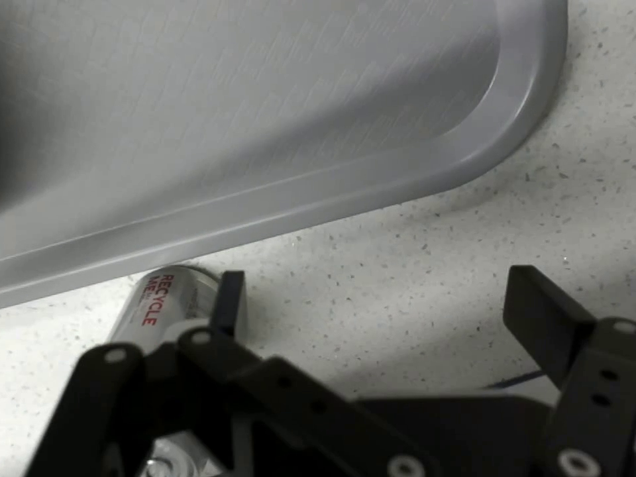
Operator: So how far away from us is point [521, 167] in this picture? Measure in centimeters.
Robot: 24.1
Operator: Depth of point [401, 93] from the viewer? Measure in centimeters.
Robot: 21.7
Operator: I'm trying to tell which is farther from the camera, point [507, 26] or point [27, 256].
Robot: point [27, 256]
